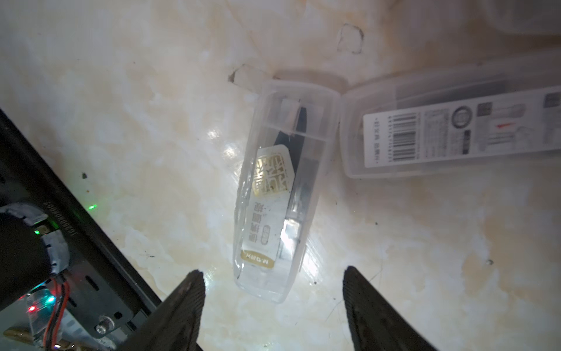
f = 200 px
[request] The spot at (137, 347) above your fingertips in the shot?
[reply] No.
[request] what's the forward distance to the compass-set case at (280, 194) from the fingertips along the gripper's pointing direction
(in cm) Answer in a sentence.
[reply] The forward distance from the fingertips along the gripper's pointing direction to the compass-set case at (280, 194) is 3.3cm.
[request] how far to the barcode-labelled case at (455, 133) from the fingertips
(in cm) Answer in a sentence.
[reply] The distance separating the barcode-labelled case at (455, 133) from the fingertips is 10.5cm.
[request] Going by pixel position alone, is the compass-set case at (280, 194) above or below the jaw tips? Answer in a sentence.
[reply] The compass-set case at (280, 194) appears above the jaw tips in the photo.
